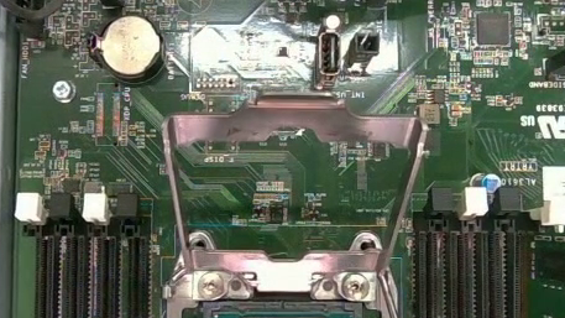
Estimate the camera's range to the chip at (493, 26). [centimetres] 16.6
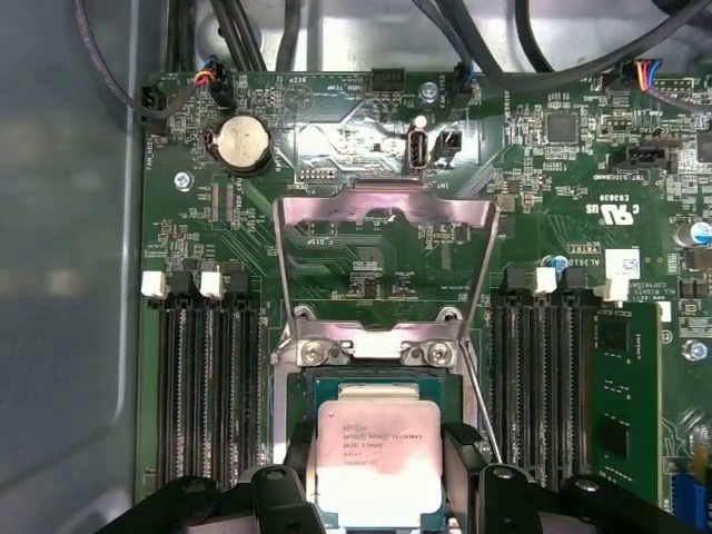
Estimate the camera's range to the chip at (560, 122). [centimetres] 17.0
